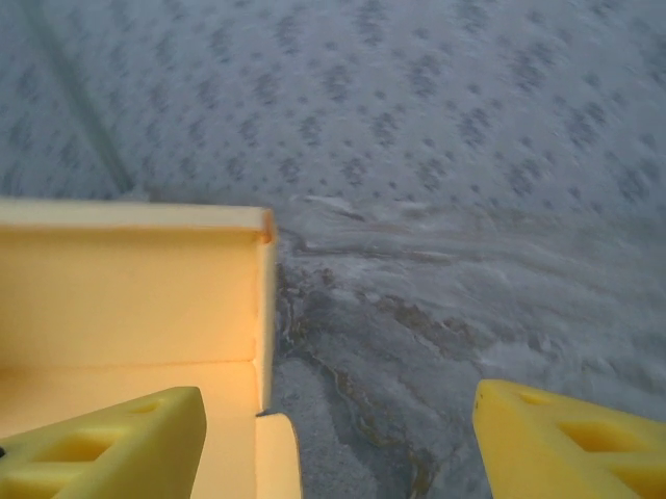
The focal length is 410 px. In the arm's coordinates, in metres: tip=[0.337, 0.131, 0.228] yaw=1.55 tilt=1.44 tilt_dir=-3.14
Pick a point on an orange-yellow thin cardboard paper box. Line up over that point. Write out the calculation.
Orange-yellow thin cardboard paper box: at (130, 300)
Going straight down, the gripper lands: below the image
Gap right in the image ≈ -0.111 m
Gap up in the image ≈ 0.098 m
Image right, in the arm's axes = (cos(yaw), sin(yaw)) = (cos(1.55), sin(1.55)) = (0.021, 1.000)
Image up, in the arm's axes = (-sin(yaw), cos(yaw)) = (-1.000, 0.021)
Move = gap right * image right + gap up * image up = -0.111 * (0.021, 1.000) + 0.098 * (-1.000, 0.021) = (-0.100, -0.109) m
Goal = tip + move = (0.337, 0.131) + (-0.100, -0.109) = (0.237, 0.022) m
Length of the move = sqrt((-0.100)^2 + (-0.109)^2) = 0.148 m
Already lined up (within 0.02 m)? 0.148 >= 0.02, so no
